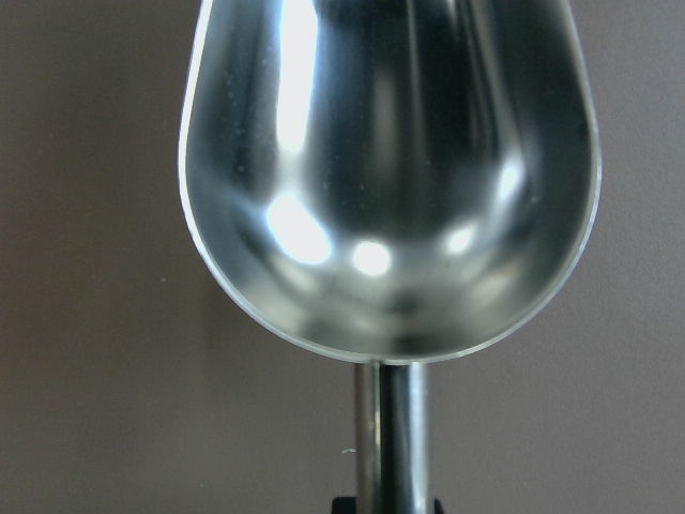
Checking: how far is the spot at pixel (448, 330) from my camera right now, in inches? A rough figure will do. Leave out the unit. 5
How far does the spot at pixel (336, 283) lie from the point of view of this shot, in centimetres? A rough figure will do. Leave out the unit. 13
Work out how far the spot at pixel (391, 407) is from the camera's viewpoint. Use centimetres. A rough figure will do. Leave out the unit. 10
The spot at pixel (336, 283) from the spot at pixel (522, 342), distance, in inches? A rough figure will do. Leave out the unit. 4
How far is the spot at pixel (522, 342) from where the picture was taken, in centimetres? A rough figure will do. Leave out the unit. 19
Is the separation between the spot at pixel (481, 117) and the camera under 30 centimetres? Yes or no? Yes.
